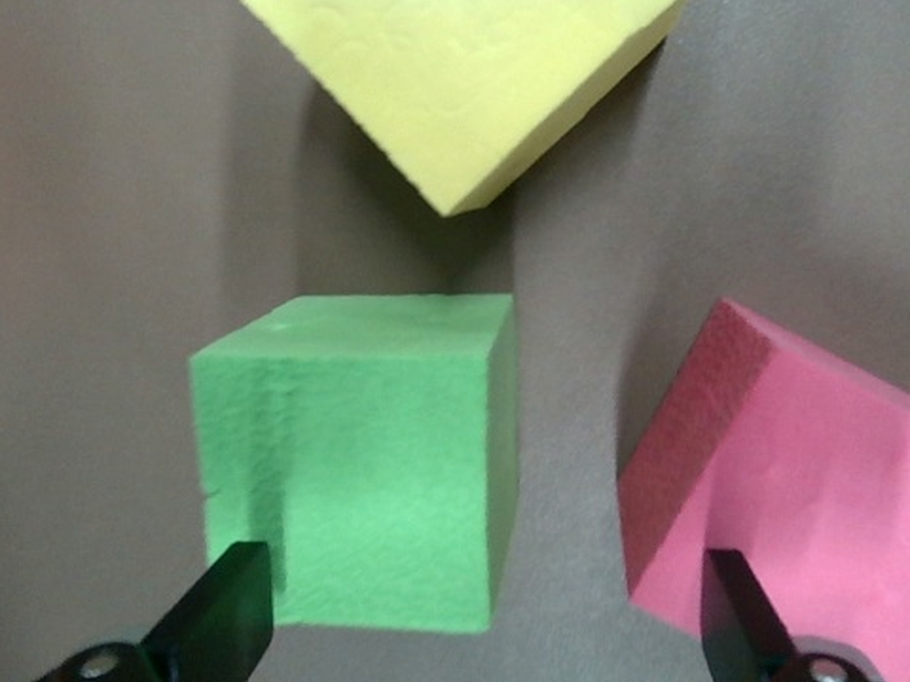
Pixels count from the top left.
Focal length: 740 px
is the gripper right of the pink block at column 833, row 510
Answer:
Nope.
